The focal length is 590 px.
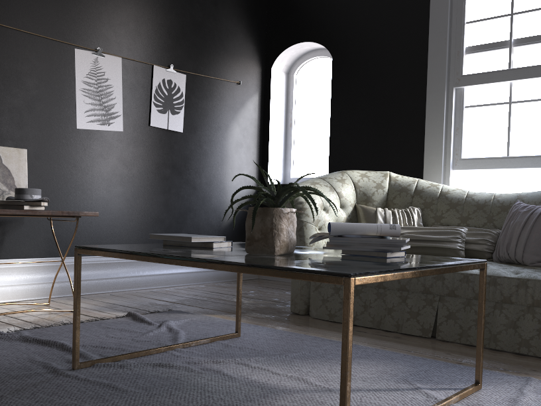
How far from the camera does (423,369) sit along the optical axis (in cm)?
280

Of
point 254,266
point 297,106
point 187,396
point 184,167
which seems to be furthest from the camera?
point 297,106

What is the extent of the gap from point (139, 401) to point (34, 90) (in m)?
3.26

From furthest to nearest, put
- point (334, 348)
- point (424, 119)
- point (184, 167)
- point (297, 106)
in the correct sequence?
1. point (297, 106)
2. point (184, 167)
3. point (424, 119)
4. point (334, 348)

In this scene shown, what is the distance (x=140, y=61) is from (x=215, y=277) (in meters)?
2.28

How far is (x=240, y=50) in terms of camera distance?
21.3 ft

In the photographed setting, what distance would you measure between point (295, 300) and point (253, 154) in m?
2.69

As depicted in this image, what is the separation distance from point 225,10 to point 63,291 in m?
3.36

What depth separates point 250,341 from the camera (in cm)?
332

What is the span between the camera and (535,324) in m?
3.23

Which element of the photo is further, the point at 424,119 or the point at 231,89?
the point at 231,89

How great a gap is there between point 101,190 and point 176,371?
285 centimetres

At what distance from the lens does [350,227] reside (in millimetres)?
2457

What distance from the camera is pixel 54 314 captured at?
13.2 ft

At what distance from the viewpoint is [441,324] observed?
11.7 ft

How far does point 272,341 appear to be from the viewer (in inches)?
131

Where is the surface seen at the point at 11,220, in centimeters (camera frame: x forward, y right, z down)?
(452, -200, 14)

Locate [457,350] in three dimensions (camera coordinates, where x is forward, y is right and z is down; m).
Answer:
(3.28, 1.06, 0.83)

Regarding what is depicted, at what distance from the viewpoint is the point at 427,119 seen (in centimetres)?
535

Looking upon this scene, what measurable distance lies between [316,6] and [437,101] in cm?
188

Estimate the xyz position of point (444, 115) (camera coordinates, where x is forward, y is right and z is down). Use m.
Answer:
(5.25, 1.54, -0.77)

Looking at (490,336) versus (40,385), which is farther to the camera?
(490,336)

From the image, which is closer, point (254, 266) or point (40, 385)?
point (254, 266)
